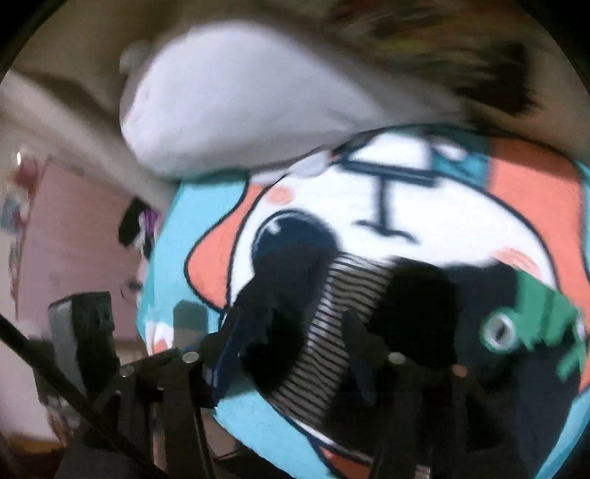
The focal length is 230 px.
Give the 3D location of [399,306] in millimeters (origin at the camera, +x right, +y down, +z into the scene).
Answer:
(74, 37, 143)

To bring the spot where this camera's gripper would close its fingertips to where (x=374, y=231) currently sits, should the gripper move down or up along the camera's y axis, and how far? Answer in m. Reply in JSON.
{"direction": "up", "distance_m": 0.055}

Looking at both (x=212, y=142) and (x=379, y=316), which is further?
(x=212, y=142)

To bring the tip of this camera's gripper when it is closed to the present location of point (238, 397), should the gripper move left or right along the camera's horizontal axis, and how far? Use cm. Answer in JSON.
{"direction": "left", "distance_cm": 6.1}

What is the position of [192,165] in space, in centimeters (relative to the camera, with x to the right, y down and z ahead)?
(-12.1, -10.6, 24.1)

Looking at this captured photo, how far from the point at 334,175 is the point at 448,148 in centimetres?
11.6

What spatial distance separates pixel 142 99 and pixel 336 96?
208 mm

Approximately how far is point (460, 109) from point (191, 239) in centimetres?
35.7

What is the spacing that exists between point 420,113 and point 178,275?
1.149ft

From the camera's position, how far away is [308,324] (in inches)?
6.51

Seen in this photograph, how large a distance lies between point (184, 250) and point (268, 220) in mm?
146

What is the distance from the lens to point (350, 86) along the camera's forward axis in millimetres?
141

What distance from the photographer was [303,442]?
0.525 ft

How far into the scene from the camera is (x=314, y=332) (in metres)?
0.162

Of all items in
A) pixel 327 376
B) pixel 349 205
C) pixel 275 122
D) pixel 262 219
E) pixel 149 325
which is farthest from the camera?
pixel 149 325

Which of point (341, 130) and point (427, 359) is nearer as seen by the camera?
point (427, 359)

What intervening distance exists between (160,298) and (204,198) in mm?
168

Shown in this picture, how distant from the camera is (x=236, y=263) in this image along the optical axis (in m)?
0.245

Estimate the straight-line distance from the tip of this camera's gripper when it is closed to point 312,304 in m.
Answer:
0.042

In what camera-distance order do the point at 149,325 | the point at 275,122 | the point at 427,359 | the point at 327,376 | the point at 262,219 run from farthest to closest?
the point at 149,325 > the point at 262,219 > the point at 275,122 > the point at 327,376 > the point at 427,359

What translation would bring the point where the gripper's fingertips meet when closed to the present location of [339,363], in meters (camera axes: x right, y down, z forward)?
(0.031, 0.041, 0.016)

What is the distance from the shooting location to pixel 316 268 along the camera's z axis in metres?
0.177

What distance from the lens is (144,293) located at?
339 millimetres

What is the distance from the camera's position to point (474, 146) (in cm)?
13.9

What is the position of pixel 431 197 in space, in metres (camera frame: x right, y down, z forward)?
(0.114, -0.046, 0.158)

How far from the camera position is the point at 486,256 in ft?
0.413

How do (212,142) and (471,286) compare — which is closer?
(471,286)
